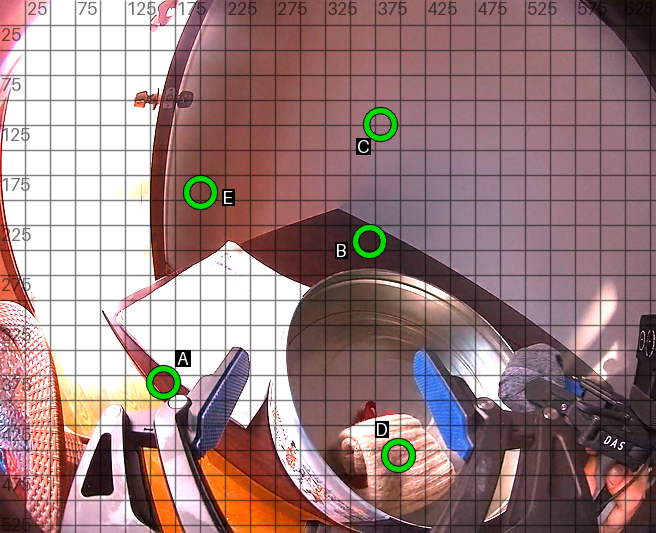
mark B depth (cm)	55.1
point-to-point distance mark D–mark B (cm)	47.1
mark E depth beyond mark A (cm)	75.4
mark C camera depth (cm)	52.8
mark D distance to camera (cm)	12.6
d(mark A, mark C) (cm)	65.4
